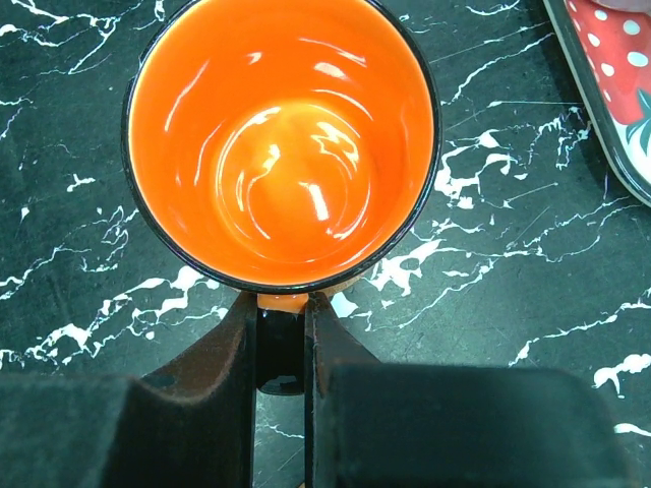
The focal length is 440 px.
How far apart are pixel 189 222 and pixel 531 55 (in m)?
0.198

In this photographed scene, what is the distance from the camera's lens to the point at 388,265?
222mm

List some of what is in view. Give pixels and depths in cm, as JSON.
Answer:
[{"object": "orange-red cup", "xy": [281, 142], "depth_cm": 14.9}]

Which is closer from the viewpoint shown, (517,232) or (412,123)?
(412,123)

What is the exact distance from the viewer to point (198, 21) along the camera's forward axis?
4.83 inches

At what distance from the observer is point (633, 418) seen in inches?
8.31

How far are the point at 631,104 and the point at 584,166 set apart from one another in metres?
0.037

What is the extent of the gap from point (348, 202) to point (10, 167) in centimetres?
20.3

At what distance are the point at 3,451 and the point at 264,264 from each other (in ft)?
0.357

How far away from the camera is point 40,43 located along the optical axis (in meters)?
0.241

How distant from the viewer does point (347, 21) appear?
0.125 metres

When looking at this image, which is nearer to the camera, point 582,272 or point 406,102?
point 406,102

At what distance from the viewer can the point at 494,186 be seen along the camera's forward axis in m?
0.224

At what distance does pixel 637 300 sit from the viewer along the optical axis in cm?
21.6

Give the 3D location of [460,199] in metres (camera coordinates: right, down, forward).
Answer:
(0.067, -0.022, 0.224)

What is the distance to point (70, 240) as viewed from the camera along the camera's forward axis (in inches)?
9.06

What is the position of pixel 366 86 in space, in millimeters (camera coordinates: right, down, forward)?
(12, -48, 135)

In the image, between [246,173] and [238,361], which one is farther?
[246,173]
